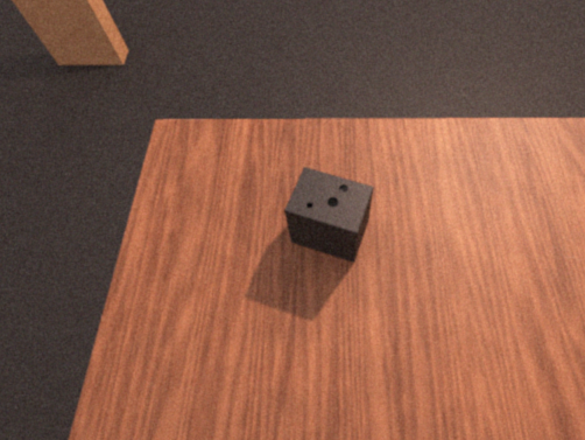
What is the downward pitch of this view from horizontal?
approx. 63°
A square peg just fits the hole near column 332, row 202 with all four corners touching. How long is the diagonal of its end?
approx. 1.0 cm
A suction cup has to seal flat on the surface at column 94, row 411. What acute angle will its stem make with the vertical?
approx. 0°
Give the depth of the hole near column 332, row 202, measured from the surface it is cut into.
approx. 0.7 cm
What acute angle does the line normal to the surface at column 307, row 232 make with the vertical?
approx. 90°
